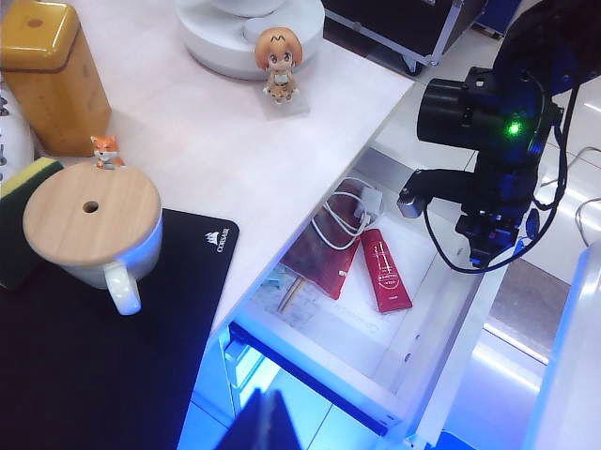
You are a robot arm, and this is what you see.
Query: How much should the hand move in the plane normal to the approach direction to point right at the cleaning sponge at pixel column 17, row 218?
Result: 0.242 m left, 0.092 m down
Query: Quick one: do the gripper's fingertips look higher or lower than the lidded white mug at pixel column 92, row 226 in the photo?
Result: lower
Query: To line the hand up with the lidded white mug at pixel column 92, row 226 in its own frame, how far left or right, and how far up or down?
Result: 0.165 m left, 0.087 m down
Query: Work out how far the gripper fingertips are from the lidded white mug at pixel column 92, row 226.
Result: approximately 0.298 m
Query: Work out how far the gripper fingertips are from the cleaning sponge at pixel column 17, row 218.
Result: approximately 0.364 m
